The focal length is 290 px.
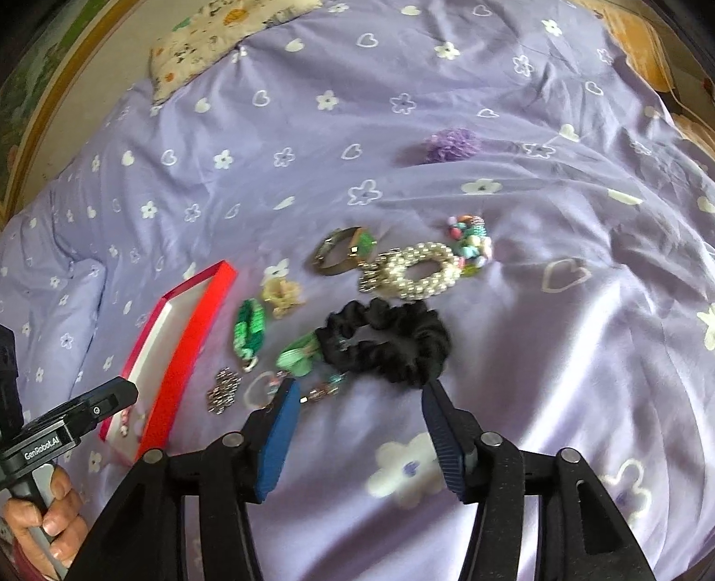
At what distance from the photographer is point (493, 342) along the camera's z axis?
0.516 ft

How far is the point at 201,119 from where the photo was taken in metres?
0.474

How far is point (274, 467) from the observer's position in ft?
0.239

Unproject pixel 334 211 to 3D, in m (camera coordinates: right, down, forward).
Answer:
(-0.028, -0.097, 0.342)

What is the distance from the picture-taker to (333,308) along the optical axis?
0.244 meters

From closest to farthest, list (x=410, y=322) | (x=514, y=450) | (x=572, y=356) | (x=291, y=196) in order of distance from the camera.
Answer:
(x=514, y=450), (x=572, y=356), (x=410, y=322), (x=291, y=196)

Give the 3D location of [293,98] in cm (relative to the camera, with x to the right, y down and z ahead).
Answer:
(-12.5, -38.2, 46.4)

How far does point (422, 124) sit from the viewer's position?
1.348ft

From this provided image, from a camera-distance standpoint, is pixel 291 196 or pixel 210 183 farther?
pixel 210 183

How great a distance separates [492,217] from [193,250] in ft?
1.767

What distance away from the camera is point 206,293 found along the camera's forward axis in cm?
31.8

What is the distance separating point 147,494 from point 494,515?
8.4cm

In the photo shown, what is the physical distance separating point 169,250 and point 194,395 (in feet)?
1.437

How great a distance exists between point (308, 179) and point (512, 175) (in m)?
0.316

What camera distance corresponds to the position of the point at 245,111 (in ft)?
1.566

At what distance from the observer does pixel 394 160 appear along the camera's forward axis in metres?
0.382

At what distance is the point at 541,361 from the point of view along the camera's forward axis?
123 mm

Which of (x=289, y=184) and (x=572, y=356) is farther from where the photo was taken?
(x=289, y=184)

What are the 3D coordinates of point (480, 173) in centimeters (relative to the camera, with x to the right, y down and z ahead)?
(13.8, -13.4, 28.2)

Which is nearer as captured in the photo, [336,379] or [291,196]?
[336,379]

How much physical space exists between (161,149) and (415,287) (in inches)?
24.92

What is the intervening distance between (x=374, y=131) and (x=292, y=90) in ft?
0.653

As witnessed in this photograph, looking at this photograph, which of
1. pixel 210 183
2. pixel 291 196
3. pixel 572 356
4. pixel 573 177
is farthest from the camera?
pixel 210 183
